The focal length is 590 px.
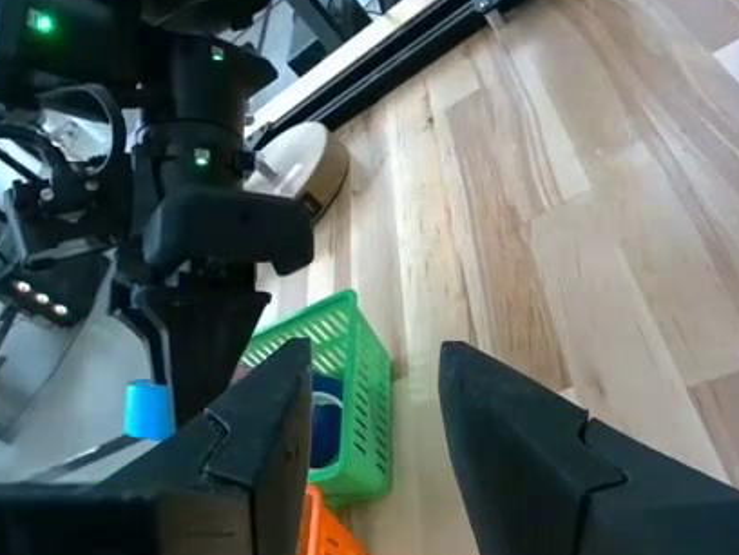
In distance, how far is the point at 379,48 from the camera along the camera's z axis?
63.5 cm

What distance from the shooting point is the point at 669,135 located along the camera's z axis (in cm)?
34.3

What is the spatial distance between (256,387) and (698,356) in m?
0.241

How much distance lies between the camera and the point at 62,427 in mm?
2587

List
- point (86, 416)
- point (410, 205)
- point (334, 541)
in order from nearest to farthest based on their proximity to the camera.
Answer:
point (334, 541), point (410, 205), point (86, 416)

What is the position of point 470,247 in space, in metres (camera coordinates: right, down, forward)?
(0.065, -0.020, 0.391)

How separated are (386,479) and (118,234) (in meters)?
0.187

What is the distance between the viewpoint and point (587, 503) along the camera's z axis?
0.201 ft

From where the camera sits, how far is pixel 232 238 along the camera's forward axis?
8.54 inches

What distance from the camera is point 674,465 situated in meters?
0.066

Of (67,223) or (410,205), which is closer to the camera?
(67,223)

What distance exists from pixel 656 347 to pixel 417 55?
0.396 metres

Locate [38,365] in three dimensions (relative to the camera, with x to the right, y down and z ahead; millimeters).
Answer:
(-1877, 499, 3192)

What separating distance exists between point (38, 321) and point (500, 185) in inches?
140.18

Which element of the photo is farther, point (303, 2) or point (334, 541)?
point (303, 2)

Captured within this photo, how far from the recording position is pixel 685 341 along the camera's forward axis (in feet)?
0.885

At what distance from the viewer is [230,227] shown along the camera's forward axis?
0.217 meters

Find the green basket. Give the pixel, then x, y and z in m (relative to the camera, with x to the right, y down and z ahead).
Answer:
(352, 419), at (-0.009, 0.072, 0.296)
